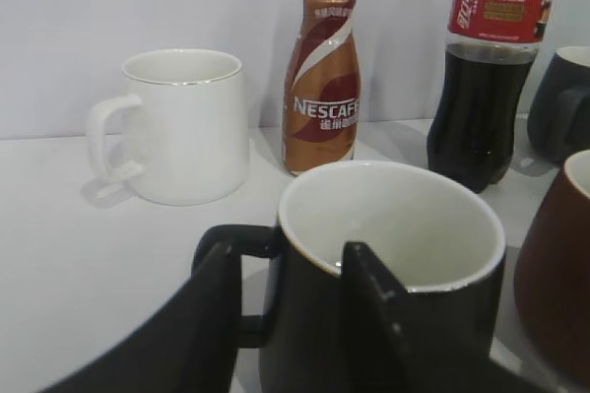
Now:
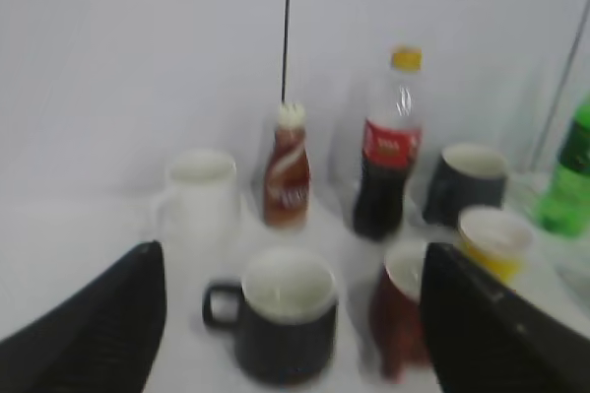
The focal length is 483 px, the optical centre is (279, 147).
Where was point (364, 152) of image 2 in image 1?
[457, 25]
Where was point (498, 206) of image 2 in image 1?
out of view
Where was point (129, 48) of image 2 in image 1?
out of view
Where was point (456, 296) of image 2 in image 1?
on the gripper
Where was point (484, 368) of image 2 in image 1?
on the gripper
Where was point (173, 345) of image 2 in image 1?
hidden
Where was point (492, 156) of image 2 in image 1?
out of view
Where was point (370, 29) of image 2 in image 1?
out of view
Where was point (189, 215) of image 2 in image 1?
[165, 142]
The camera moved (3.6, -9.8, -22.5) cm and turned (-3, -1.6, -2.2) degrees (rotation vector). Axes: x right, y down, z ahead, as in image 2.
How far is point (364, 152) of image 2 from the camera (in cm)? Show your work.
Same point in image 1: (457, 25)
Lens distortion: small
Without the rotation = (457, 25) rotated by (3, 1.6, 2.2) degrees = (480, 4)
Shift in y = 4 - 152 = -148 px
Pixels from centre = 4 - 147 = -143 px
Depth = (focal length · move down - pixels from centre · move ahead) / shift = (483 · (-9.8) - (-143) · (-22.5)) / (-148) = (-4733.4 - 3217.5) / (-148) = -7950.9 / (-148) = 53.7 cm
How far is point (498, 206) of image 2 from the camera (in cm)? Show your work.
Same point in image 1: out of view, so can't triangulate
Depth by eye ≈ 59.3 cm
